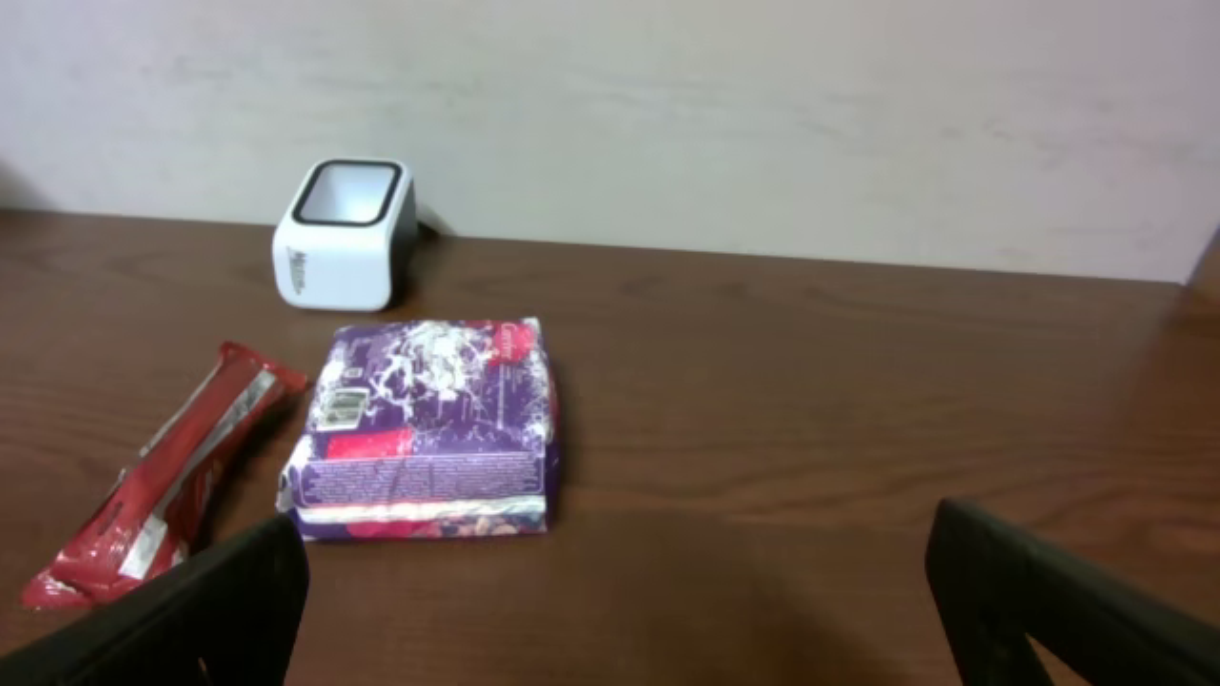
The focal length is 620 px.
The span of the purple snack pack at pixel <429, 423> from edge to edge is 0.114 m.
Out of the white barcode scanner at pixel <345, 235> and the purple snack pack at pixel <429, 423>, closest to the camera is the purple snack pack.
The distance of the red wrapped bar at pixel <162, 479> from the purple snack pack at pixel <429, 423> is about 0.117 m.
